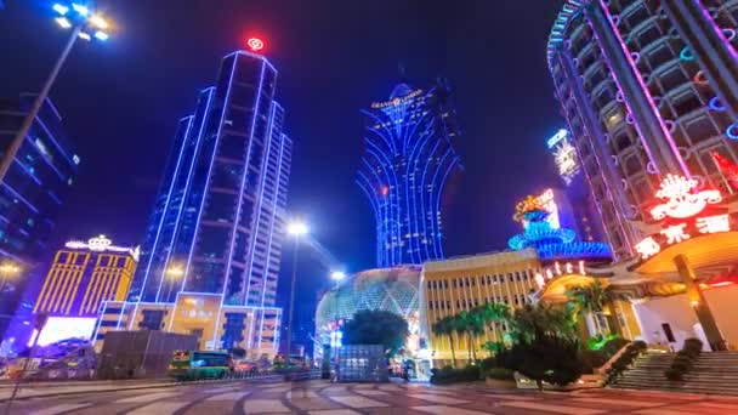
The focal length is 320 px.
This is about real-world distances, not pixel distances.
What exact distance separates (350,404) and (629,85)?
5453 centimetres

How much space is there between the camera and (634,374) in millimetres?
22359

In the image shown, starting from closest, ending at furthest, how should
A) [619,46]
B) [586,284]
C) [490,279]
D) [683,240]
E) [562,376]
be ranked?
[562,376] < [683,240] < [586,284] < [619,46] < [490,279]

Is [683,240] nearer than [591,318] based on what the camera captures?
Yes

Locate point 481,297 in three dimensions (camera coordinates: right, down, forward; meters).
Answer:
(25.53, 20.57, 72.06)

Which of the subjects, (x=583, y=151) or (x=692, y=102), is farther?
(x=583, y=151)

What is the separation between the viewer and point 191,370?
1062 inches

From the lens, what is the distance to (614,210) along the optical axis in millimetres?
49125

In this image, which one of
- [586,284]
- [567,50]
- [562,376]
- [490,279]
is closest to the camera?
[562,376]

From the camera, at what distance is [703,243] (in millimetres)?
24219

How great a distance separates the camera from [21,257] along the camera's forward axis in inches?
2643

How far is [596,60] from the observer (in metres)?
50.6

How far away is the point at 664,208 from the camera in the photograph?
2700 centimetres

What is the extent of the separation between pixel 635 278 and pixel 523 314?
37.1ft

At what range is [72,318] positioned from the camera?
241 feet

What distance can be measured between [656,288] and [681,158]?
660 inches

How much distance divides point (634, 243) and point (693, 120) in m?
16.1

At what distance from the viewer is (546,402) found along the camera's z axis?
1170 cm

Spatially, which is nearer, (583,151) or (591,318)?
(591,318)

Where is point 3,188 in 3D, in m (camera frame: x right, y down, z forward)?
(-72.11, -3.71, 62.44)

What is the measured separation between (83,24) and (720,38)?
56922 mm

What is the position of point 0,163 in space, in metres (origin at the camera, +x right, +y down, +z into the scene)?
(-9.22, -1.11, 7.93)

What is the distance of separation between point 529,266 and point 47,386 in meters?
74.9
